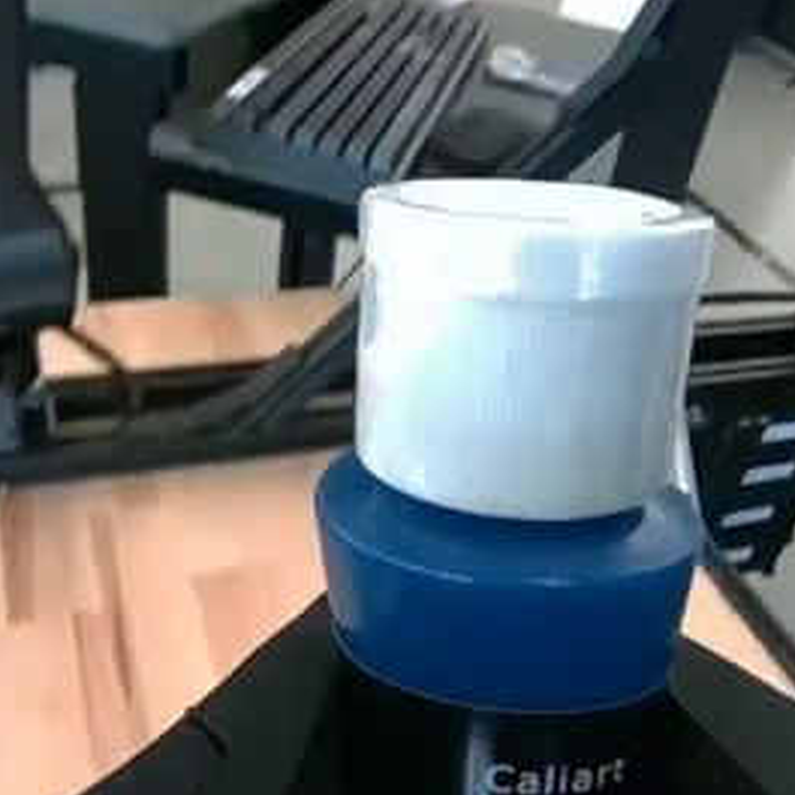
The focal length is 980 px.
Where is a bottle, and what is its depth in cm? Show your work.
Position in the image: (513, 534)
Endpoints: (329, 586), (684, 597)
Size in the image = sqrt((684 - 329)**2 + (597 - 586)**2) = 355 px
Physical size ~ 2.8 cm
Distance = focal length * physical size / size in the image = 980 * 2.8 / 355 = 7.7 cm
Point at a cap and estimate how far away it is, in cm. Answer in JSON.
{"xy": [534, 278], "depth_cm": 6.5}
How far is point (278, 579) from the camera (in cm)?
49.7
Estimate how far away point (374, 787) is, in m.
0.08
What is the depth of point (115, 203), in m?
0.80
